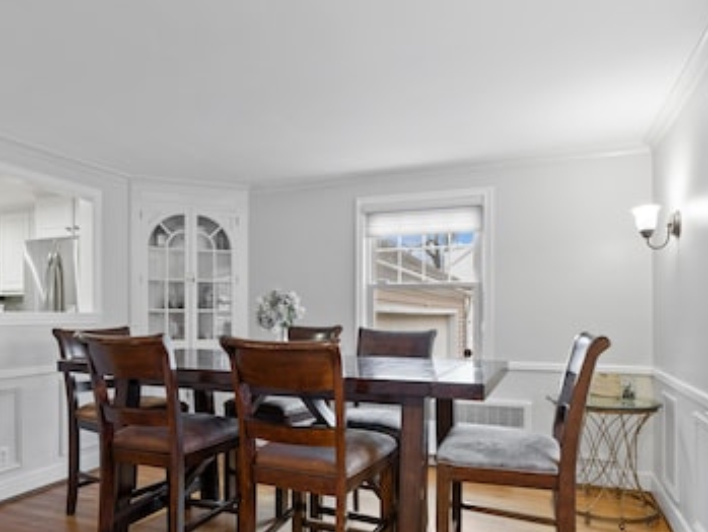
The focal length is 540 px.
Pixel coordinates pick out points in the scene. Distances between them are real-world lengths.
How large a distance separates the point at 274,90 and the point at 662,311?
8.66 ft

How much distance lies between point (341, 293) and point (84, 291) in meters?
2.03

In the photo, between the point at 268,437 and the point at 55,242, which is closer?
the point at 268,437

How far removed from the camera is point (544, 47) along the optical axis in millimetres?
2452

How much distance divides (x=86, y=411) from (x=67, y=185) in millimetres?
1716

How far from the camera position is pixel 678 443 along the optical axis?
2.81 metres

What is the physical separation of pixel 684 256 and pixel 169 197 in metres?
3.76

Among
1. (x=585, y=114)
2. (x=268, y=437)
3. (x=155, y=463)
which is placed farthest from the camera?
(x=585, y=114)

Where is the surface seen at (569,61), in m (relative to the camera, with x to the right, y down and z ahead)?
(0.98, -0.91, 2.59)

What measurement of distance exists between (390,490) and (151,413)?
1.06 meters

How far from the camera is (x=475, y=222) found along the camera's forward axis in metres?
4.29

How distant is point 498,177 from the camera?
166 inches

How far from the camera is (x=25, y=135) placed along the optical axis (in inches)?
136

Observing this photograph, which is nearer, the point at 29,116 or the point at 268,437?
the point at 268,437

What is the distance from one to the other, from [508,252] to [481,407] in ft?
3.89

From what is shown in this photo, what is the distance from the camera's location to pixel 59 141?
11.8 ft

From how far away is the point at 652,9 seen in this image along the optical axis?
217 centimetres

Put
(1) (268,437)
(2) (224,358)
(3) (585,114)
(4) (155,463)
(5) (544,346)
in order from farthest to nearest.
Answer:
(5) (544,346) → (3) (585,114) → (2) (224,358) → (4) (155,463) → (1) (268,437)

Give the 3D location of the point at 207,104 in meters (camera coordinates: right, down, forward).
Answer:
(-0.81, -0.87, 3.06)

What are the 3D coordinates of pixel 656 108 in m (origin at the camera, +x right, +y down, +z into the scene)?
(1.69, -0.86, 3.18)

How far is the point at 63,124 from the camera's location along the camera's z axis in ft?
10.9

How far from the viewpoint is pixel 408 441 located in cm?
197

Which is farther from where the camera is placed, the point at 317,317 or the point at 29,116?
the point at 317,317
